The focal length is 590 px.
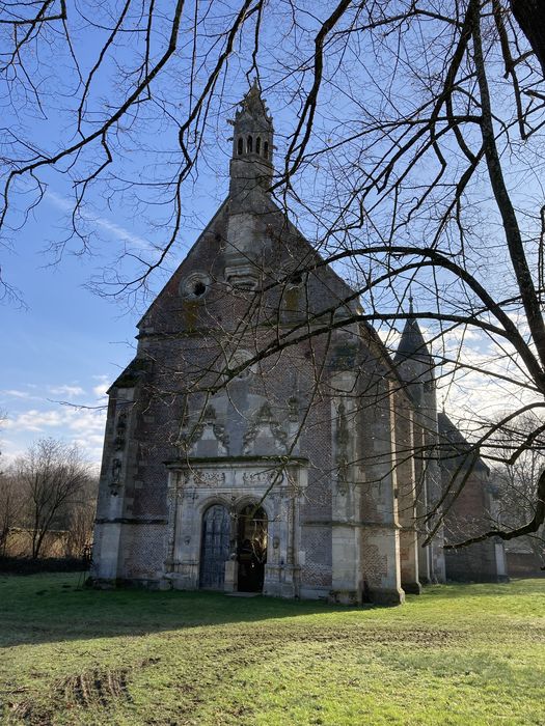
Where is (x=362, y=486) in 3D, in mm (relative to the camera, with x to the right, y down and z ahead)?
(2845, 3908, 18641)

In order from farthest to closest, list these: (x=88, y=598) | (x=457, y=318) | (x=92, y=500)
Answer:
(x=92, y=500) → (x=88, y=598) → (x=457, y=318)

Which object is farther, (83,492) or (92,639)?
(83,492)

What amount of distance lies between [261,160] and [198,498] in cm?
1469

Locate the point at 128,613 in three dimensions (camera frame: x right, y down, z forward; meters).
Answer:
(-3.44, 5.98, 14.12)

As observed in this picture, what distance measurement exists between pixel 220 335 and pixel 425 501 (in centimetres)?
2338

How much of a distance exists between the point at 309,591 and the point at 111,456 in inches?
312

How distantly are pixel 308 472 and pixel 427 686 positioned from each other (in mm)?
11203

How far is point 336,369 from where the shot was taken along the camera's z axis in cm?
1733

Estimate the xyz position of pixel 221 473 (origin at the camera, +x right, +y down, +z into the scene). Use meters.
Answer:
(-1.70, 3.70, 19.81)

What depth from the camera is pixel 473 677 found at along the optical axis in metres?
8.36

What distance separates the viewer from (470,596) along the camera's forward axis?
20.9 metres

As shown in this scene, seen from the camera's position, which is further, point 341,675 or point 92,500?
point 92,500

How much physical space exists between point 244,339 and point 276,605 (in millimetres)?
13158

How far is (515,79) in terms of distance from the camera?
4402 millimetres

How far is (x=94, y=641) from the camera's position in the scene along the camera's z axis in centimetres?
1055

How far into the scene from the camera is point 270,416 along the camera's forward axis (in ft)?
65.1

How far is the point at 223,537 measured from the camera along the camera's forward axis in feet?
64.1

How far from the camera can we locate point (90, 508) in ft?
164

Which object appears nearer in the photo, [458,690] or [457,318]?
[457,318]

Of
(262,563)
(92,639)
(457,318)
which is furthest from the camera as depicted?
(262,563)

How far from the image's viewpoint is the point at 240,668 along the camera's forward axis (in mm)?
8742

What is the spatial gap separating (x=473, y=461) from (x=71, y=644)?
8637mm
